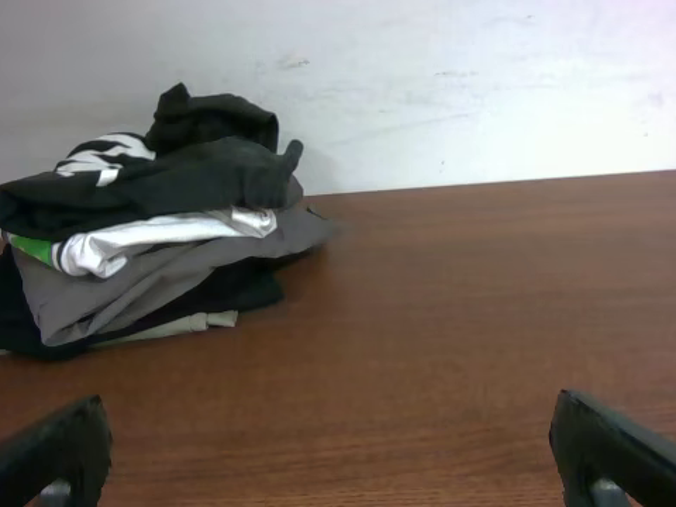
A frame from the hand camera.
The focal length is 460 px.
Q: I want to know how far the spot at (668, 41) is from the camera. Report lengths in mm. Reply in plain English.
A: Roughly 532 mm.
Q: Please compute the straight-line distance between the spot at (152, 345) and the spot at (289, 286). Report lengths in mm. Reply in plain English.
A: Best guess: 132 mm.
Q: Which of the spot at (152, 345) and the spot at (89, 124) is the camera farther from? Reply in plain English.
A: It would be the spot at (89, 124).
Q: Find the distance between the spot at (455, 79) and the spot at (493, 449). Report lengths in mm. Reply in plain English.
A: They're about 432 mm apart.
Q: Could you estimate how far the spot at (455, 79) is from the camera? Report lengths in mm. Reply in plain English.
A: The depth is 551 mm.
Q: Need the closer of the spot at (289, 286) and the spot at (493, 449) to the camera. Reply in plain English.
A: The spot at (493, 449) is closest.
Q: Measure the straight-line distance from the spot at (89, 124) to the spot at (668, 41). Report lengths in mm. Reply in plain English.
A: That's roughly 707 mm.
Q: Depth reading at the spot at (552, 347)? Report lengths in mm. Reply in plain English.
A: 346 mm from the camera.
